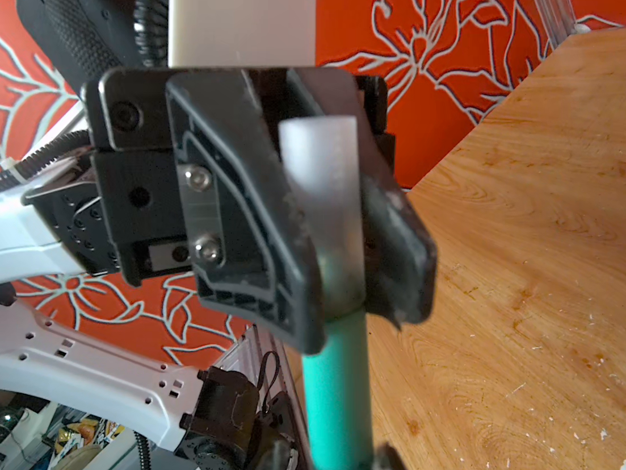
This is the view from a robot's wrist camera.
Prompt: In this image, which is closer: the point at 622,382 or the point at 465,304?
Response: point at 622,382

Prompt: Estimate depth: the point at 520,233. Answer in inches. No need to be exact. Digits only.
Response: 18

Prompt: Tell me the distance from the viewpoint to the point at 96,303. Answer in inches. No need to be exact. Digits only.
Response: 26

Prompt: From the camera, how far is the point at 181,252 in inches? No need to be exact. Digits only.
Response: 6

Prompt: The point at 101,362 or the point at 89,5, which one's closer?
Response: point at 89,5

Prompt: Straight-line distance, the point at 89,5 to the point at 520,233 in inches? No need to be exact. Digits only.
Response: 18

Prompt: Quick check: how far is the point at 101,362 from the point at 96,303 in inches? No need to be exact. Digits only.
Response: 14

